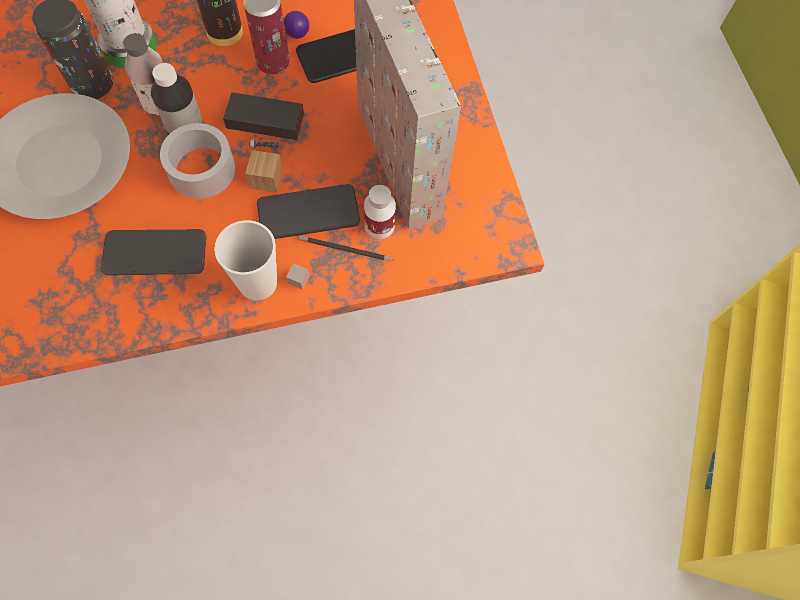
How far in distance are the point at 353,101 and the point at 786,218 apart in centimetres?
137.8

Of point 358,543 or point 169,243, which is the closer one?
point 169,243

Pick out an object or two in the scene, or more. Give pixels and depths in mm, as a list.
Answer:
- cup (248, 255): 1036 mm
- box (406, 105): 881 mm

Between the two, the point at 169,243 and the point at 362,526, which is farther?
the point at 362,526

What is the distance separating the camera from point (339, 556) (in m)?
1.646

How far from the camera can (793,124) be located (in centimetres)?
201.4

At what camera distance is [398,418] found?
176.7 cm

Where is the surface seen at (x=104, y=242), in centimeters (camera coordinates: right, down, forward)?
(-41.9, -8.2, 106.8)

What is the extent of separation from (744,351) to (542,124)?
81.8cm

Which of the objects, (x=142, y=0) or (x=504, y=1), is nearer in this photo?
(x=142, y=0)

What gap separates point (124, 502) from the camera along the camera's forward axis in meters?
1.677

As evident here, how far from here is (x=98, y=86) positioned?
114.4 cm

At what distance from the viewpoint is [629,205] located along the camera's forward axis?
2006 millimetres

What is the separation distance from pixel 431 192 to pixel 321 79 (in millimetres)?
313

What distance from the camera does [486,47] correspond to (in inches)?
86.41

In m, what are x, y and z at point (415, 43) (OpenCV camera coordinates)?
(0.018, -0.303, 0.889)

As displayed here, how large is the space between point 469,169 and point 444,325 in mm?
765

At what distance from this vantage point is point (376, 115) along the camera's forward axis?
3.488ft
